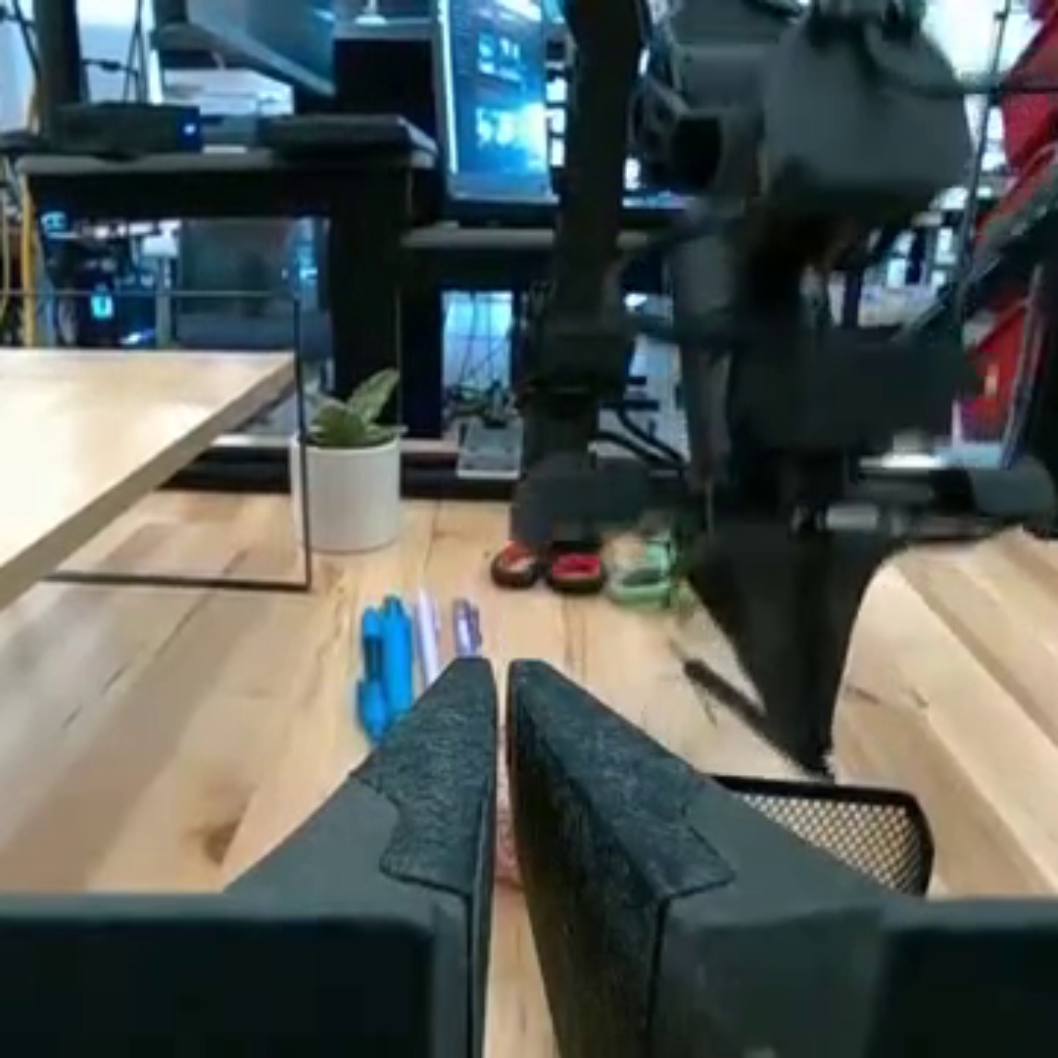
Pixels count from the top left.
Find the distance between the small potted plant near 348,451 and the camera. 63.5 cm
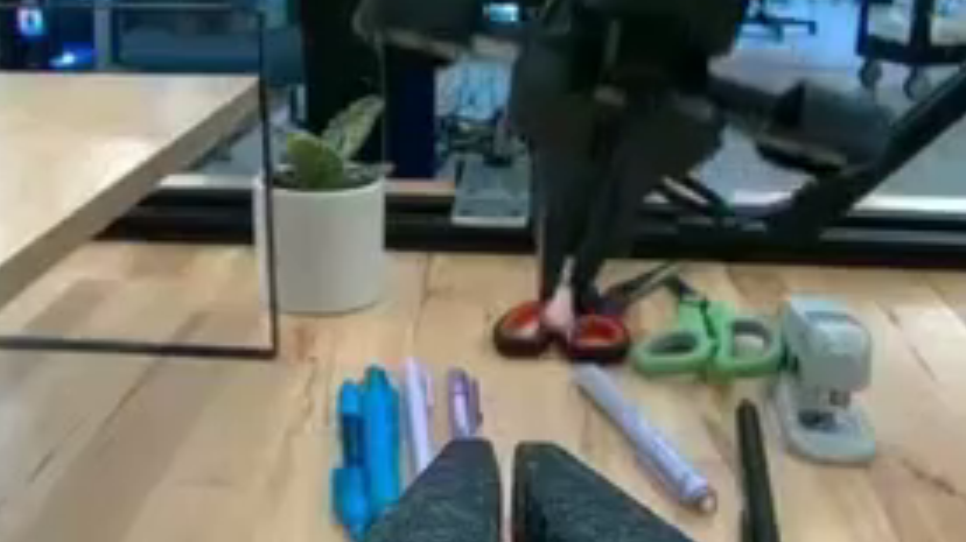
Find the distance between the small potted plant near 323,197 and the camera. 63.6 cm
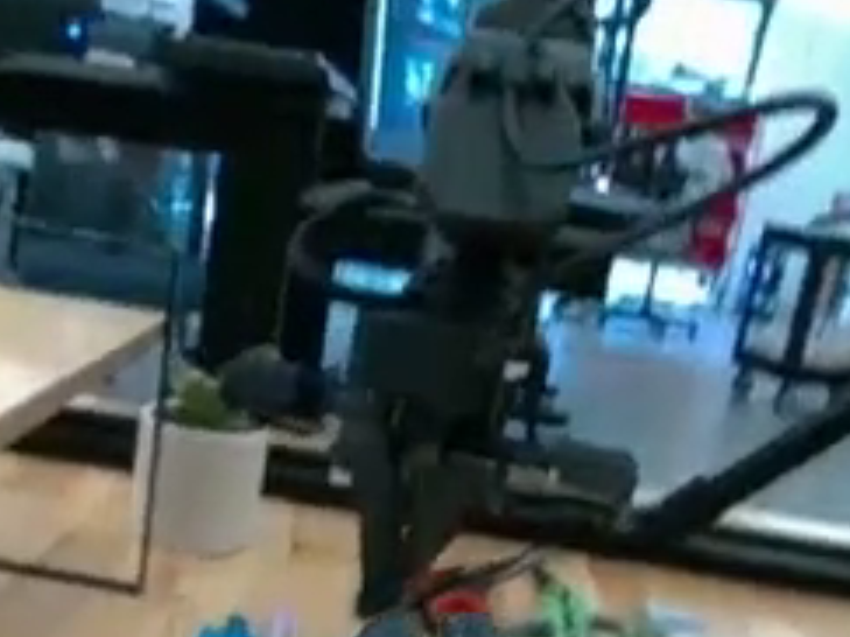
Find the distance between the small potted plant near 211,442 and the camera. 64.0 cm
